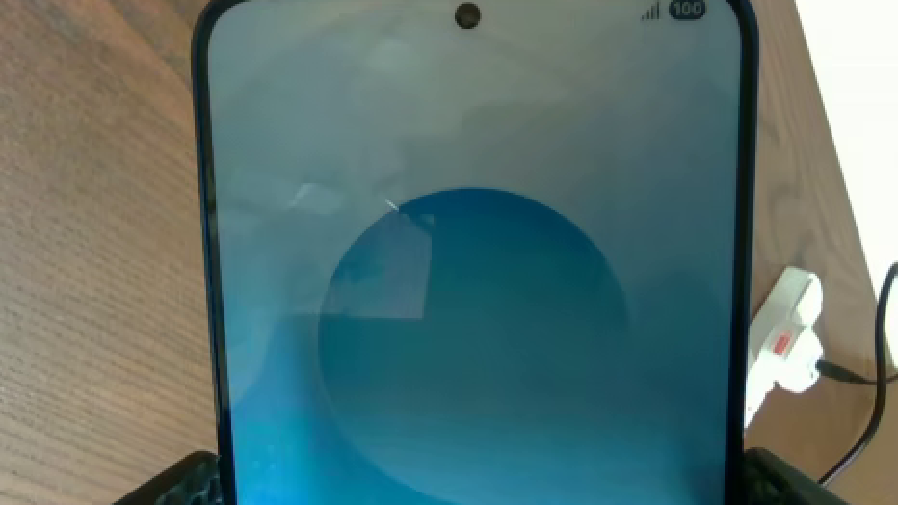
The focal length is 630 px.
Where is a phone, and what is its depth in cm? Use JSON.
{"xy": [476, 132], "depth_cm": 8.4}
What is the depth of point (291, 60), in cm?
8.3
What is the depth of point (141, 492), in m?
0.078
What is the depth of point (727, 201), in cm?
8.3
